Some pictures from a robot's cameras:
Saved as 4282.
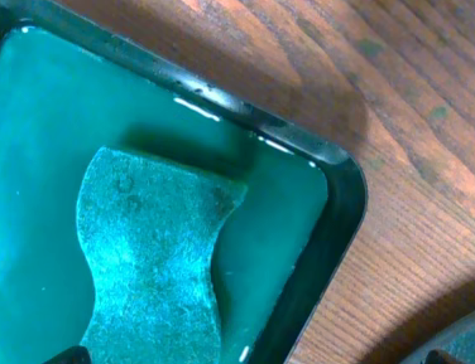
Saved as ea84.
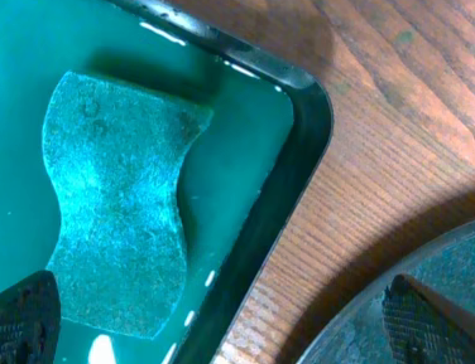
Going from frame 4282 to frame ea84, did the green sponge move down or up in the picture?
up
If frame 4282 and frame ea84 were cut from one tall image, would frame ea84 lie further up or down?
down
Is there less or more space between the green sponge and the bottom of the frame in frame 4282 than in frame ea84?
less
